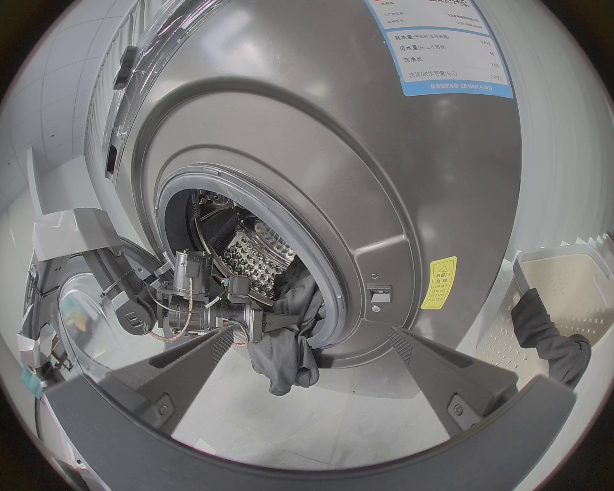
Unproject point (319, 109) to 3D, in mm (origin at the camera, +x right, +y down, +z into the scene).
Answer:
(6, -70, 71)

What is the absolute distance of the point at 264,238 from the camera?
1.929ft

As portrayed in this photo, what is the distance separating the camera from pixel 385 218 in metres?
0.099

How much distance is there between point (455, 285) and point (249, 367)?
2.216 feet

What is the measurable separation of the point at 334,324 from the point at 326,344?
6.9cm

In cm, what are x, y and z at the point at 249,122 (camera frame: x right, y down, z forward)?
(-3.9, -8.2, 9.2)

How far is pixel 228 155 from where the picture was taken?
0.113 metres

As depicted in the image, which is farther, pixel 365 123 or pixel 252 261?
pixel 252 261

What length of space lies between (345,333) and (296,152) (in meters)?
0.208

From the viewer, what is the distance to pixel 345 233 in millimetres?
118

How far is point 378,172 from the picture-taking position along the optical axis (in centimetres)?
8.2

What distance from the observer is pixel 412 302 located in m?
0.127

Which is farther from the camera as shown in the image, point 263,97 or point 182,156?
point 182,156

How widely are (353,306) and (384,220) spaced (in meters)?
0.098

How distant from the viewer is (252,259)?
551mm

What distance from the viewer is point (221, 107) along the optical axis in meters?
0.089

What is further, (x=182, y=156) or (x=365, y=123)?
(x=182, y=156)

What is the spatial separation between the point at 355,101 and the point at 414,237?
0.084 m

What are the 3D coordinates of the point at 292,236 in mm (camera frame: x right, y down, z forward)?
(-12, -7, 128)

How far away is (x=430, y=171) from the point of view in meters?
0.068

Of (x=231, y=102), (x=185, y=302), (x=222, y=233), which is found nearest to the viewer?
(x=231, y=102)

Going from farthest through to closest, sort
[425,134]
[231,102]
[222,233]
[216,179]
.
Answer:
[222,233] > [216,179] > [231,102] > [425,134]

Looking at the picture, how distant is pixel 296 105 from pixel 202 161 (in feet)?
0.332
